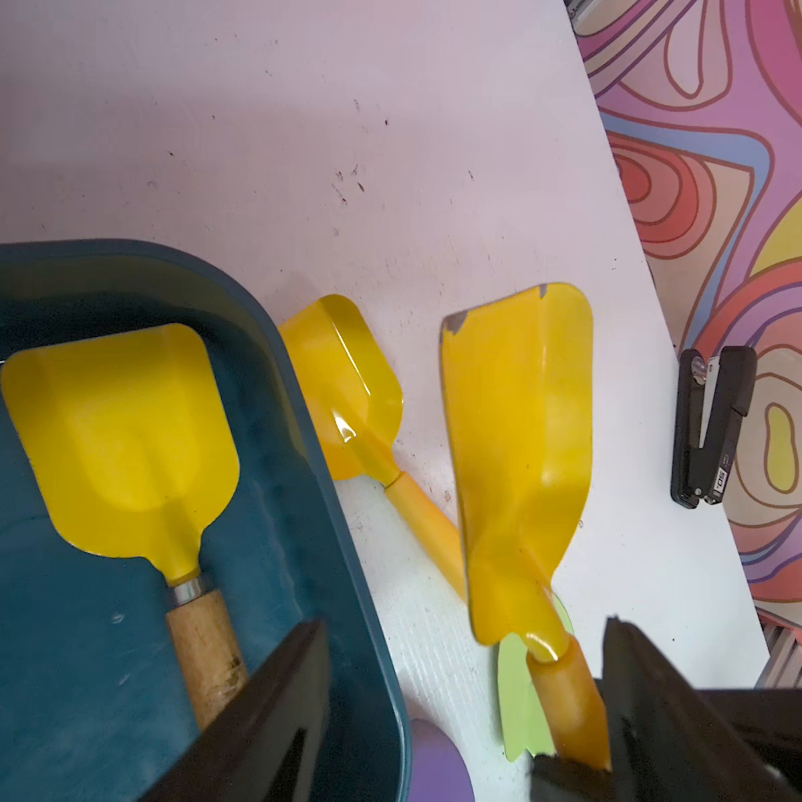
If you slide a card upward over the picture from the bottom, which of the wooden handle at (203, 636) or the yellow shovel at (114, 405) disappears sooner?
Answer: the wooden handle
If crop_x is updated from the black stapler's center x to the yellow shovel's center x, does the crop move toward the left or right?
Answer: left
To pass between the black stapler and the yellow shovel without going around either, which side of the yellow shovel should the fingers skim past, left or right?
Answer: right
Between the wooden handle and the image centre, which has the smaller pixel x-coordinate, the object or the centre?
Answer: the object
To keep clear of the wooden handle, which way should the gripper head, right or left, from the camera's view?
Answer: right
Pulled directly away from the camera, would the black stapler lead the way ahead of the wooden handle?
Answer: yes
